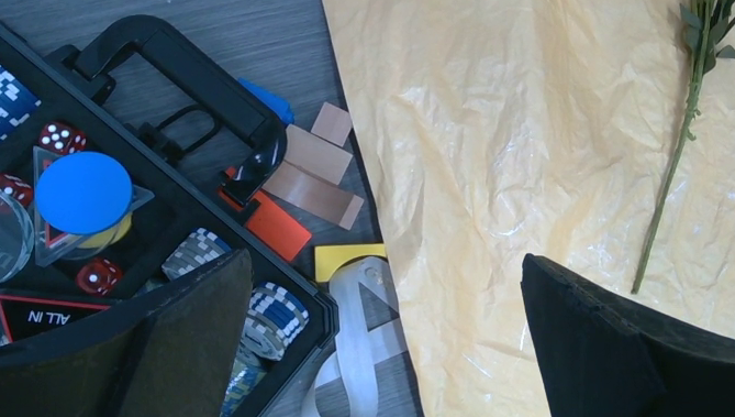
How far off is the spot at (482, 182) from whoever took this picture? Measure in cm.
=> 35.4 cm
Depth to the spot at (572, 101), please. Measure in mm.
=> 373 mm
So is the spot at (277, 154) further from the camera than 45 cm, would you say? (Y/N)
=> N
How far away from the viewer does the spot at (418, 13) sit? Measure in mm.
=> 348 mm
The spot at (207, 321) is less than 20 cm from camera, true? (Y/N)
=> Y
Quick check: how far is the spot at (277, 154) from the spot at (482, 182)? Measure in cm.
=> 15.2 cm
